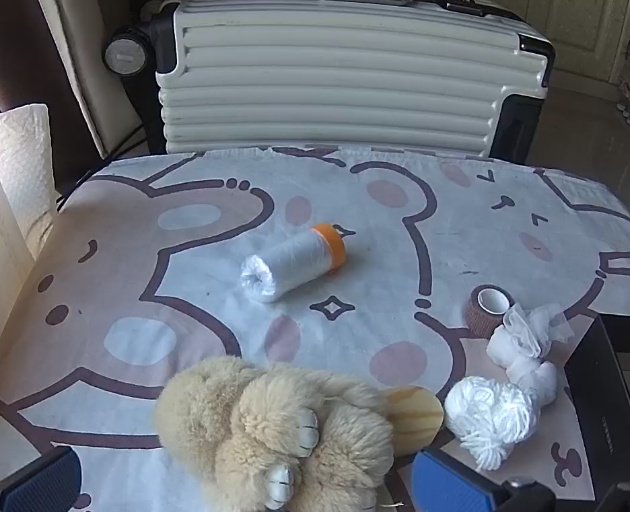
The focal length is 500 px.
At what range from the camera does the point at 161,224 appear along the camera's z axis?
507 millimetres

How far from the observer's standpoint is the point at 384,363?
0.387 meters

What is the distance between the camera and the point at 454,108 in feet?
1.936

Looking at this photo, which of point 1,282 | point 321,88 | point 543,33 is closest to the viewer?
point 1,282

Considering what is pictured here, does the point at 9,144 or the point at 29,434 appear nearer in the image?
the point at 29,434

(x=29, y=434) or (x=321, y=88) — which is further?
(x=321, y=88)

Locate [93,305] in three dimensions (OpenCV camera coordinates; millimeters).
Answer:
(-197, 41, 418)

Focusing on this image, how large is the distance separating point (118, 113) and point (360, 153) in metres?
0.303

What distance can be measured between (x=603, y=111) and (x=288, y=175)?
4.161ft

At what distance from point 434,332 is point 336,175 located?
0.763 ft

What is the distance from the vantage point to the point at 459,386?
33.3 centimetres

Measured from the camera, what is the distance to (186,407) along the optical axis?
0.911 feet

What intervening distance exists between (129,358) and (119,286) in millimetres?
87

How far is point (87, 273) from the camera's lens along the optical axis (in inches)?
17.77

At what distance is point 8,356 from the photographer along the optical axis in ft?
1.259

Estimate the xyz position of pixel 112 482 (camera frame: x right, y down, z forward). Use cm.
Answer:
(-13.8, 15.4, 29.9)

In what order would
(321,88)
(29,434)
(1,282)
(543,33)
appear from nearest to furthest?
(29,434) → (1,282) → (321,88) → (543,33)

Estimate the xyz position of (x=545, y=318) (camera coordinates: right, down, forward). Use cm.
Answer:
(18.5, 4.3, 36.9)

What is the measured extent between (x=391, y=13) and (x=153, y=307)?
16.17 inches

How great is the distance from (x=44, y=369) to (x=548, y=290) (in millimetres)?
475

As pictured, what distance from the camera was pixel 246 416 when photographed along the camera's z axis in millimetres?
269

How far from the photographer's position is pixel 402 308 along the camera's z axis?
0.433 m

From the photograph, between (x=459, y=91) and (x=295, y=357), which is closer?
(x=295, y=357)
